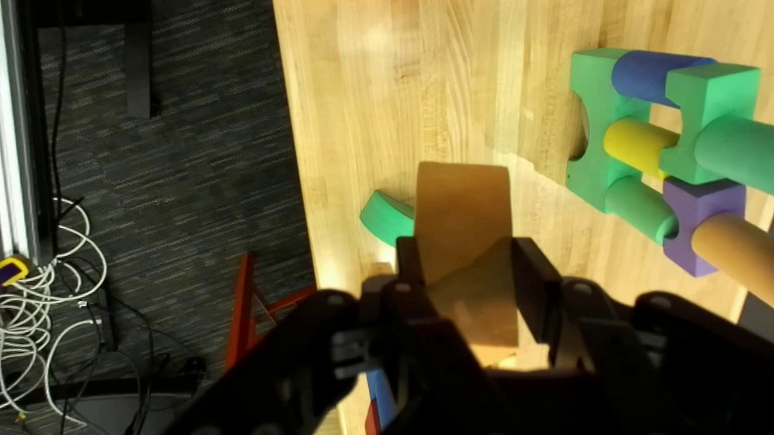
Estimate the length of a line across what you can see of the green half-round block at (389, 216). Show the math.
Real size: about 4.5 cm
Opposite edges: (377, 238), (399, 201)
Size in the image = sqrt((399 - 377)^2 + (238 - 201)^2) = 43 px
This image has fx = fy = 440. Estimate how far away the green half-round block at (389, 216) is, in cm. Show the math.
Distance from the camera = focal length * real size / size in the image = 440 * 4.5 / 43 = 46.0 cm
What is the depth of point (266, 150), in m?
1.396
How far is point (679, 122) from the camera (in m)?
0.508
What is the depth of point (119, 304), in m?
1.517
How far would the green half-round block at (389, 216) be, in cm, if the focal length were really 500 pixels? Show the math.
Distance from the camera = focal length * real size / size in the image = 500 * 4.5 / 43 = 52.3 cm
